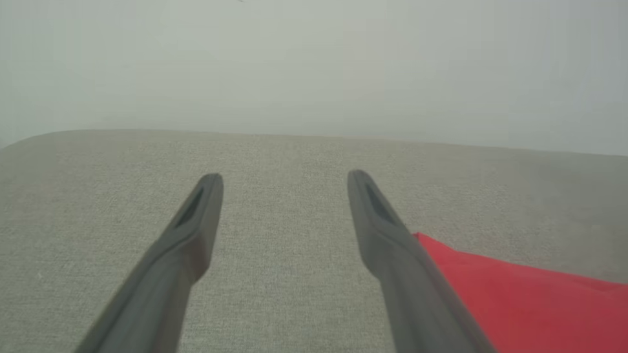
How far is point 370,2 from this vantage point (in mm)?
521

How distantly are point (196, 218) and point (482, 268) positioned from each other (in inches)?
10.22

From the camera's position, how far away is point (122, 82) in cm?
57.0

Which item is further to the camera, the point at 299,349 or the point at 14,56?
the point at 14,56

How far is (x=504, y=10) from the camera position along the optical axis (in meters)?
0.543

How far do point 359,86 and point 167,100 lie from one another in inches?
14.59

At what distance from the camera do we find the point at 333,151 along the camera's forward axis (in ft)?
1.410

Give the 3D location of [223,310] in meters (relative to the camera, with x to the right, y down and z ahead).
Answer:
(-0.063, 0.093, 0.224)

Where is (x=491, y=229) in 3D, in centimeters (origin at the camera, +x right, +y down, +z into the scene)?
(17.2, 5.1, 31.8)

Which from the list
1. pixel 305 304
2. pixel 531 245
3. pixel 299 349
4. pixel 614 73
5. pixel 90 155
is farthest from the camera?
pixel 614 73

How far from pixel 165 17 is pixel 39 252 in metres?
0.427

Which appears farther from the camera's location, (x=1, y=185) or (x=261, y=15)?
(x=261, y=15)

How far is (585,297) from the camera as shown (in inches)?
9.51

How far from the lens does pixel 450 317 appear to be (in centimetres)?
6.2

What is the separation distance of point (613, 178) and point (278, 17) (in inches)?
21.70

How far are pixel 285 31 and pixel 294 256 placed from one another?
0.419 m

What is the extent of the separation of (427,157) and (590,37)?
455 mm

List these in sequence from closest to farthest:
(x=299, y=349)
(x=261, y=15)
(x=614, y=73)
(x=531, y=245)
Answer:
(x=299, y=349)
(x=531, y=245)
(x=261, y=15)
(x=614, y=73)

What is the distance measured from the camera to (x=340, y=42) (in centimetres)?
55.5

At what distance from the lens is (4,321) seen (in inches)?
7.85

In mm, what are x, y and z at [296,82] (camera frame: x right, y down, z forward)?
(-34, -179, 591)

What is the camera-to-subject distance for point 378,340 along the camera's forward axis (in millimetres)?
220
